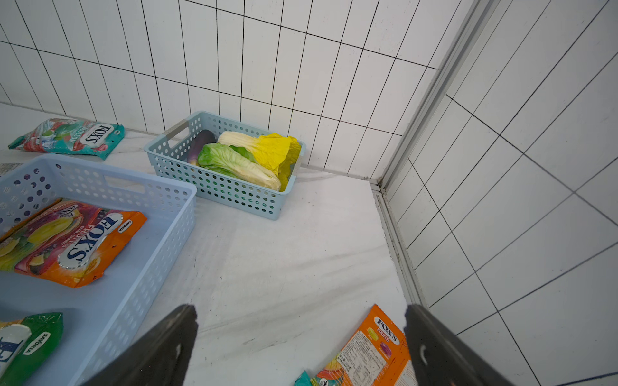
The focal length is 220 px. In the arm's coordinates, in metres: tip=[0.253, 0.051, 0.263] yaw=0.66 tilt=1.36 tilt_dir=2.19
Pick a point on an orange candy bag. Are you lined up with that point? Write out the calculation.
Orange candy bag: pixel (61, 247)
Spot straight below the gripper: below the picture
Error right in the picture ≈ -0.299 m
Error up in the picture ≈ 0.143 m
Picture right, in the arm's axes = (cos(yaw), sin(yaw)) = (cos(0.66), sin(0.66)) = (0.790, 0.613)
Picture up, in the arm's axes = (-sin(yaw), cos(yaw)) = (-0.613, 0.790)
Move = error right × picture right + error up × picture up = -0.299 × (0.790, 0.613) + 0.143 × (-0.613, 0.790) = (-0.324, -0.070) m
Target = tip + move = (0.253, 0.051) + (-0.324, -0.070) = (-0.071, -0.019) m
Length of the move = √((-0.324)² + (-0.070)²) = 0.331 m
Lined up (within 0.02 m)? 0.331 ≥ 0.02, so no
